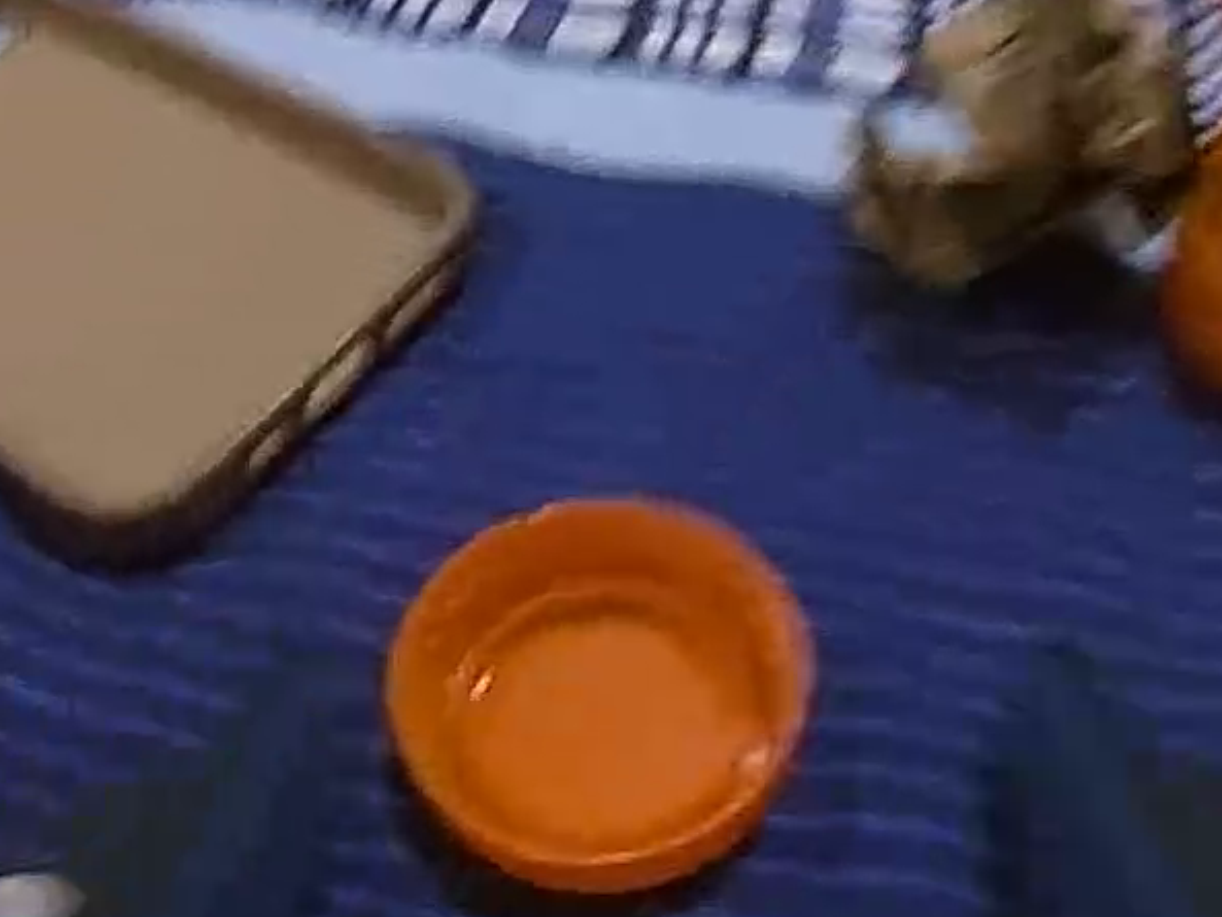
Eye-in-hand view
For someone opposite the camera, to bring the crumpled brown wad closer to the orange cap @ (600, 689), should I say move it to your left or right?
A. right
B. left
=> A
Which is horizontally closer to the left edge of the image, the crumpled brown wad or the orange cap @ (600, 689)?
A. the orange cap
B. the crumpled brown wad
=> A
Scanning upward from the bottom edge of the image, which of the crumpled brown wad or the orange cap @ (600, 689) do you hit last?
A. the crumpled brown wad
B. the orange cap
=> A
Calling sorted(objects, key=lambda o: o.y) on pixel coordinates with y pointing down, which is first, the crumpled brown wad or the orange cap @ (600, 689)?
A. the orange cap
B. the crumpled brown wad
=> B
